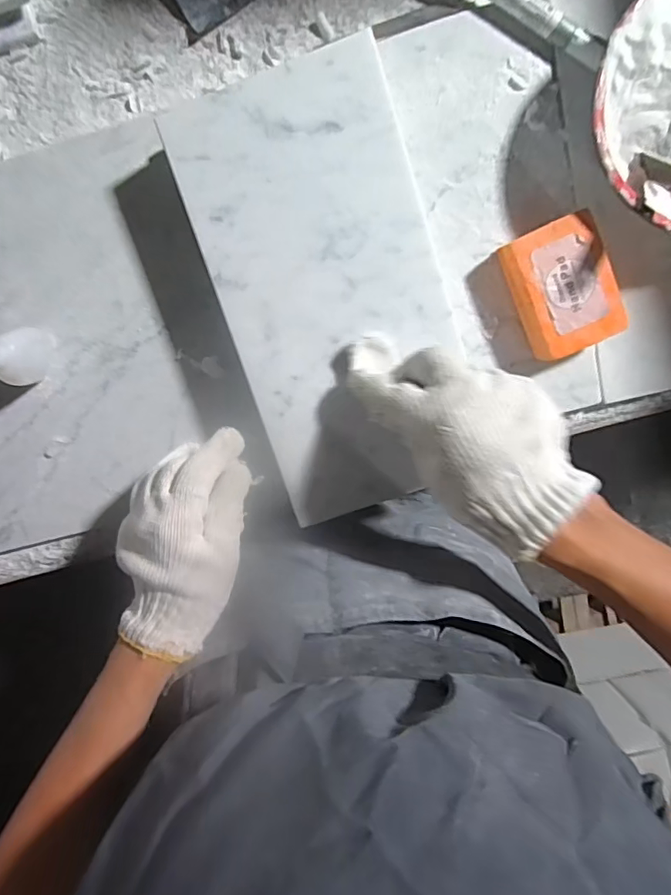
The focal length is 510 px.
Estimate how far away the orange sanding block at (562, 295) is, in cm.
38.3
